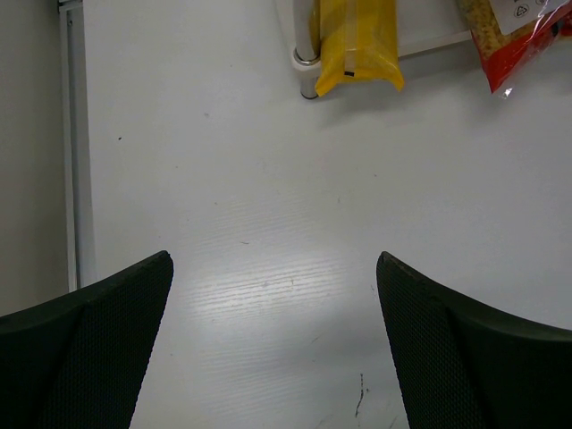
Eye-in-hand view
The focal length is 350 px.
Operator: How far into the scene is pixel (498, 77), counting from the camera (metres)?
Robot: Close to 0.319 metres.
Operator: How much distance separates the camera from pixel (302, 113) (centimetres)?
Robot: 42.3 centimetres, roughly.
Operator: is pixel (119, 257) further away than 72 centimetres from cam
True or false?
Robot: false
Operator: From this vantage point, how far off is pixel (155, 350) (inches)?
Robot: That's 14.7 inches.
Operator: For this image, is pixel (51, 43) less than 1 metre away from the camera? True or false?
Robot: true
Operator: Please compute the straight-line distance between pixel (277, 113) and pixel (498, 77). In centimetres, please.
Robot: Roughly 23.2 centimetres in a straight line.
